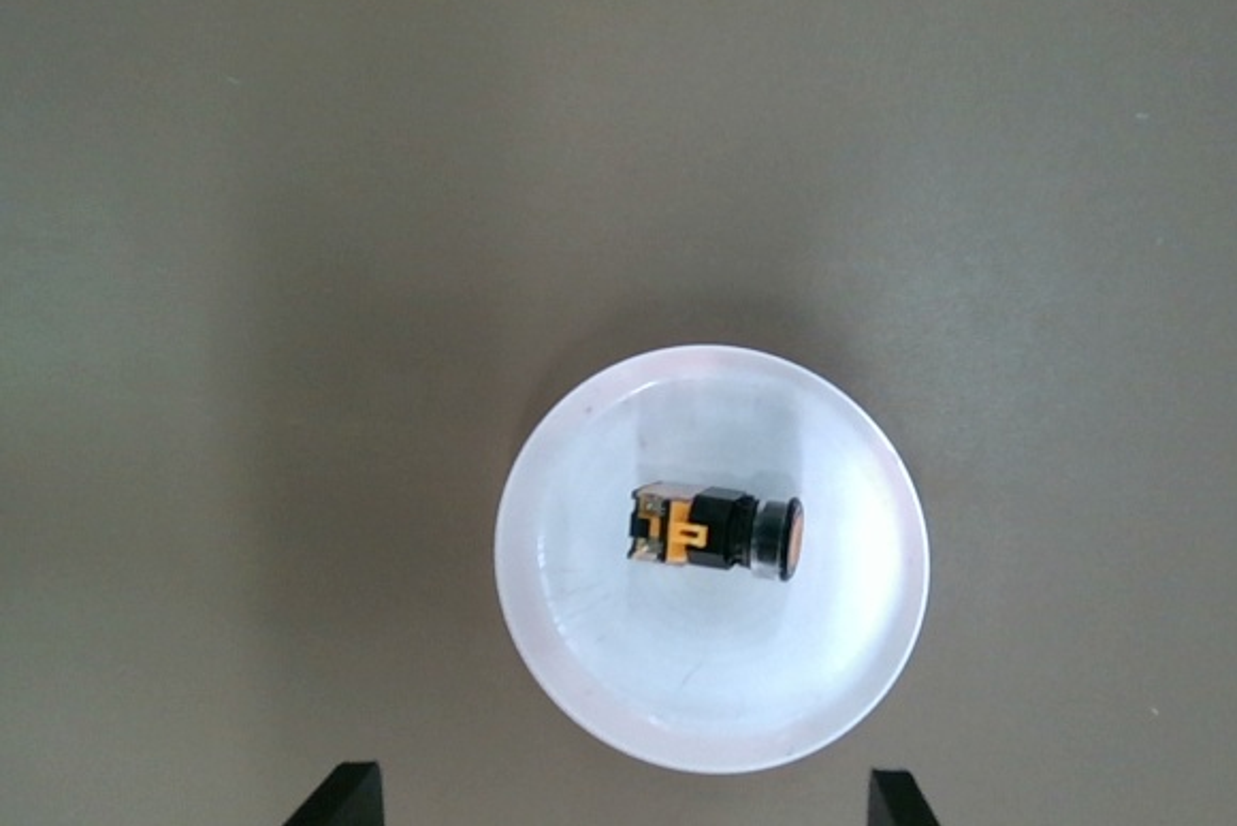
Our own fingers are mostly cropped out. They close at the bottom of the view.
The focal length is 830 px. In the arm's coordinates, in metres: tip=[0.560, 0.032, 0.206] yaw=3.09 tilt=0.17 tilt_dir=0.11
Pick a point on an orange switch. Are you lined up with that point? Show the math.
Orange switch: pixel (715, 536)
Spot straight below the gripper: (729, 573)
Error right in the picture ≈ -0.005 m
Error up in the picture ≈ 0.017 m
Picture right, in the arm's axes = (cos(yaw), sin(yaw)) = (cos(3.09), sin(3.09)) = (-0.999, 0.052)
Picture up, in the arm's axes = (-sin(yaw), cos(yaw)) = (-0.052, -0.999)
Move = error right × picture right + error up × picture up = -0.005 × (-0.999, 0.052) + 0.017 × (-0.052, -0.999) = (0.004, -0.017) m
Goal = tip + move = (0.560, 0.032) + (0.004, -0.017) = (0.564, 0.015) m
Length of the move = √(0.004² + (-0.017)²) = 0.017 m
Lined up (within 0.02 m)? 0.017 < 0.02, so yes
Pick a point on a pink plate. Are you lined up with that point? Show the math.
Pink plate: pixel (640, 675)
Spot straight below the gripper: (729, 573)
Error right in the picture ≈ -0.045 m
Error up in the picture ≈ -0.055 m
Picture right, in the arm's axes = (cos(yaw), sin(yaw)) = (cos(3.09), sin(3.09)) = (-0.999, 0.052)
Picture up, in the arm's axes = (-sin(yaw), cos(yaw)) = (-0.052, -0.999)
Move = error right × picture right + error up × picture up = -0.045 × (-0.999, 0.052) + (-0.055) × (-0.052, -0.999) = (0.048, 0.053) m
Goal = tip + move = (0.560, 0.032) + (0.048, 0.053) = (0.608, 0.085) m
Length of the move = √(0.048² + 0.053²) = 0.072 m
Lined up (within 0.02 m)? 0.072 ≥ 0.02, so no
